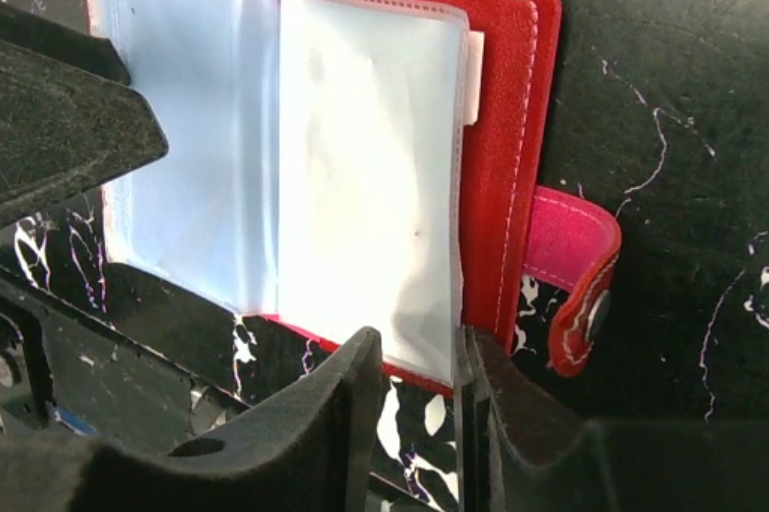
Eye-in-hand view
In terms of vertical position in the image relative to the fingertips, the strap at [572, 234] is further up.
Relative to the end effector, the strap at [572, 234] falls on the right.
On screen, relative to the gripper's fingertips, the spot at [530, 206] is higher.
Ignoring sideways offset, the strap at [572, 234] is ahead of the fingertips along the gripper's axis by 7mm.
